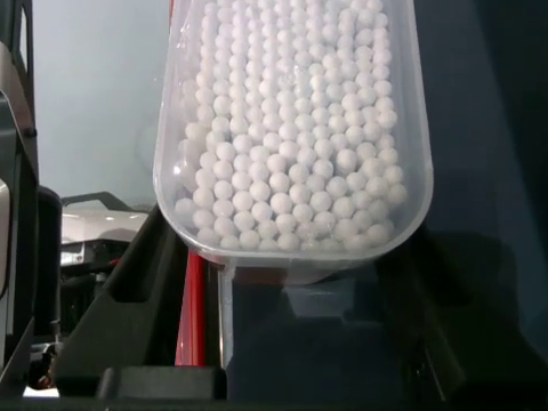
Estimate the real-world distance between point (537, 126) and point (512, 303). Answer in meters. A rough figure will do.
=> 0.08 metres
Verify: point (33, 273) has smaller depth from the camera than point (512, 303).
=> nope
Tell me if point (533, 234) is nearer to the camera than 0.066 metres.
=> nope
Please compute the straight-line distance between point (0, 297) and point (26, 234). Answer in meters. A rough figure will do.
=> 0.06 metres
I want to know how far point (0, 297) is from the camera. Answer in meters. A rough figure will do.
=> 0.28 metres
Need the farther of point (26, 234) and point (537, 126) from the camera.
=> point (26, 234)
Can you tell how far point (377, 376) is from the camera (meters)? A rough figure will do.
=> 0.14 metres
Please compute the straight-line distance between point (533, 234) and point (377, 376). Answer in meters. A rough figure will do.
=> 0.09 metres
